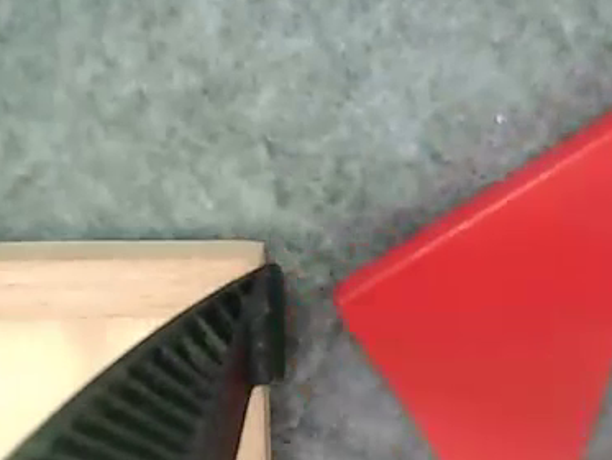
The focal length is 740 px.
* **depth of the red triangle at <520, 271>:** 13.7 centimeters
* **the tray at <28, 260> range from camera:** 13.1 centimeters
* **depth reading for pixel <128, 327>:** 14.4 centimeters
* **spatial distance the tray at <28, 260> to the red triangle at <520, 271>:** 8.7 centimeters
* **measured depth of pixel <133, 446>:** 9.2 centimeters
